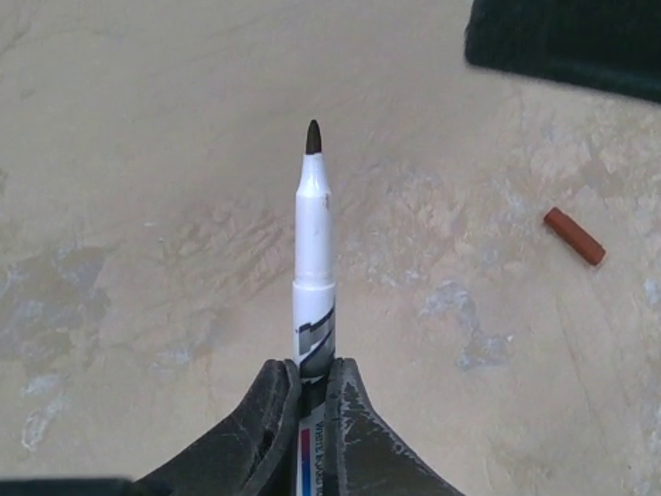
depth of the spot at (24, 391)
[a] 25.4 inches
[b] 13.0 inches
b
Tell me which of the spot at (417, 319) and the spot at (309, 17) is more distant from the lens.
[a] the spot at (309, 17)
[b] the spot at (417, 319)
a
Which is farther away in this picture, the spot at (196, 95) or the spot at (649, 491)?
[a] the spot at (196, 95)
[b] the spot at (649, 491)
a
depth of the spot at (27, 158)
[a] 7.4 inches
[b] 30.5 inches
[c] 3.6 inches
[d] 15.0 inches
d
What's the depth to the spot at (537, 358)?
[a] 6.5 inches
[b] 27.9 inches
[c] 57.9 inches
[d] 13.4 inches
d
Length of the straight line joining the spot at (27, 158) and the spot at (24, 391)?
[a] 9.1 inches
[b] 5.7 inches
b
